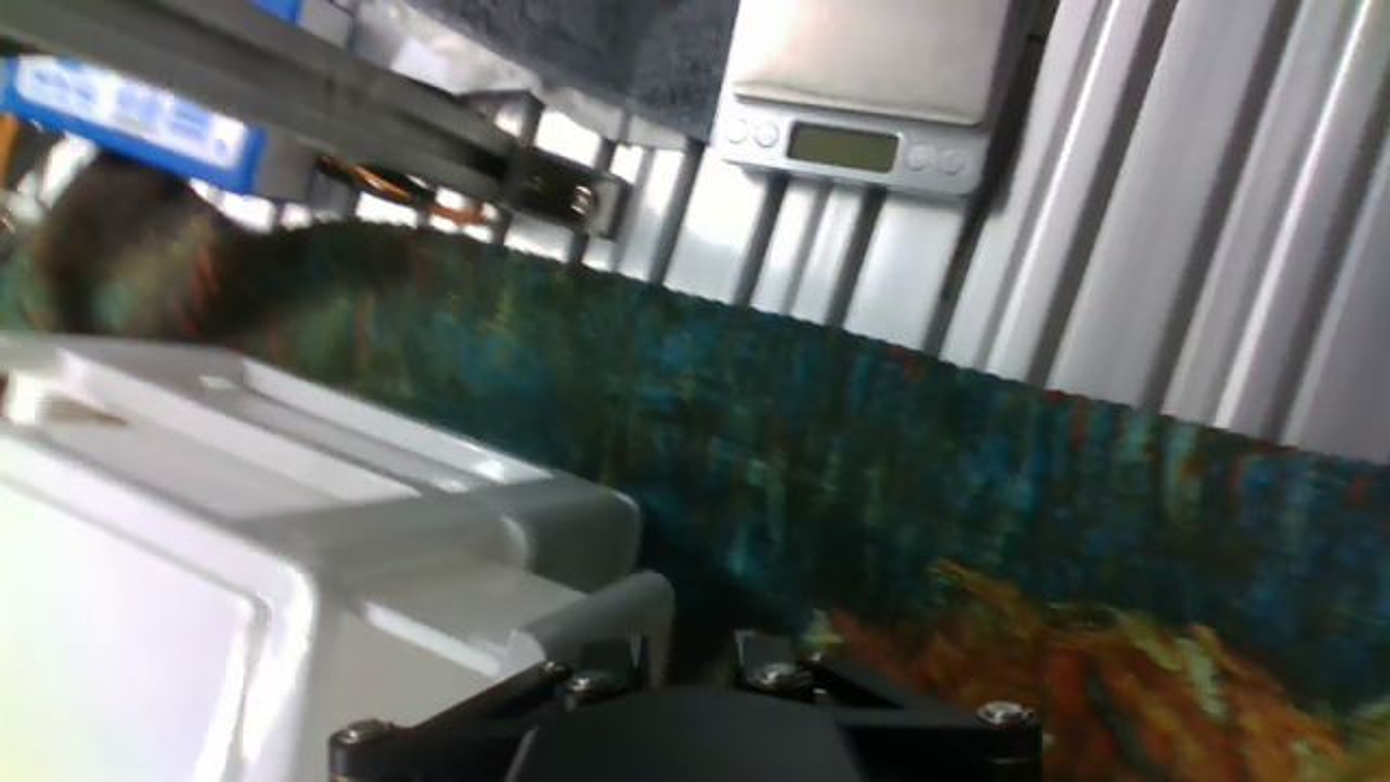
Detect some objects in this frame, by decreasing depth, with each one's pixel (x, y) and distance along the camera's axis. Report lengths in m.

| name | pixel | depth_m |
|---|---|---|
| blue box | [168, 131] | 0.443 |
| silver digital scale | [891, 94] | 0.369 |
| colorful patterned cloth | [1217, 604] | 0.348 |
| white plastic container | [216, 565] | 0.239 |

